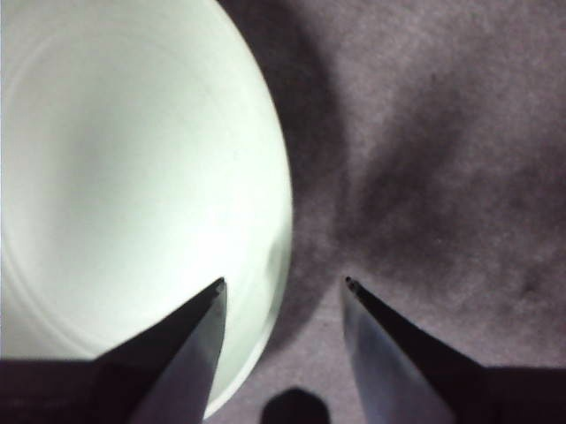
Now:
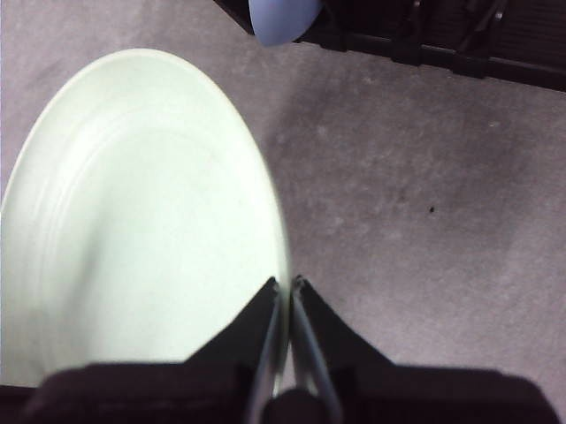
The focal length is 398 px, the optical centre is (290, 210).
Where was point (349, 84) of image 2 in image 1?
out of view
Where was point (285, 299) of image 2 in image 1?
on the gripper
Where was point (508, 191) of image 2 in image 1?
out of view
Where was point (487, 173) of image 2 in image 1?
out of view
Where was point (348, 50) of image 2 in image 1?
out of view
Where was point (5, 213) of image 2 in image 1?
out of view
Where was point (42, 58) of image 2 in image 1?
out of view
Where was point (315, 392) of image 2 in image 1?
on the gripper
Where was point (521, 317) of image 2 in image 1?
out of view
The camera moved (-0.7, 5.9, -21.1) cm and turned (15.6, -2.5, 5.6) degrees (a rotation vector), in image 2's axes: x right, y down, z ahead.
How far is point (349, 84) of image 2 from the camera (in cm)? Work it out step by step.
In image 1: out of view, so can't triangulate
Estimated depth ≈ 35.0 cm
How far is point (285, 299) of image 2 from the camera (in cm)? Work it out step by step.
In image 1: it moves with the camera, so can't triangulate
Estimated depth ≈ 11.7 cm
